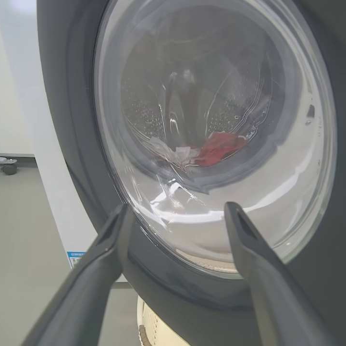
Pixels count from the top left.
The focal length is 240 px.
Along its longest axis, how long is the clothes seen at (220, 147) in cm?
8.8 centimetres
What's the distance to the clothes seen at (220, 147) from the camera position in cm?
44.0 centimetres
